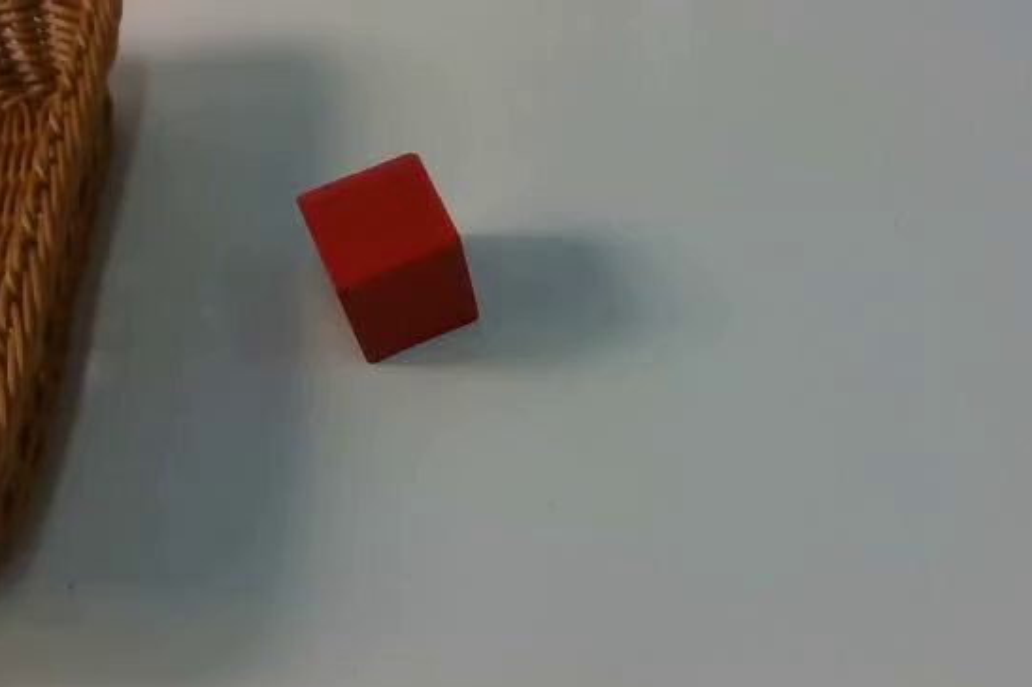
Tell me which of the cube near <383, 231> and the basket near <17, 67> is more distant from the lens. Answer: The basket.
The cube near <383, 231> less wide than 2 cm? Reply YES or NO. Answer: NO.
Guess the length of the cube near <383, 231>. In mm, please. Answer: About 67 mm.
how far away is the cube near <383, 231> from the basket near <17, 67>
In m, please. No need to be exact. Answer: About 0.22 m.
